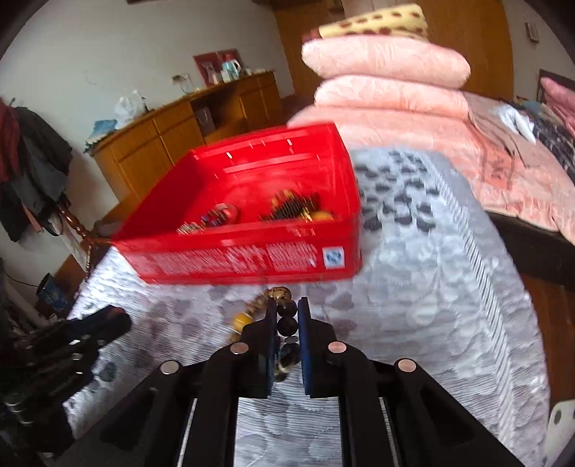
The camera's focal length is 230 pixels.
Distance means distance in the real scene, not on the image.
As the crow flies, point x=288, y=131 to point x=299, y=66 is 156 in.
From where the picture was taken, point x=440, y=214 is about 8 in away.
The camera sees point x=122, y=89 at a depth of 50 in.
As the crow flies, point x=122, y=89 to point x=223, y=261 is 85 in.
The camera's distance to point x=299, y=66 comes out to 125 in.
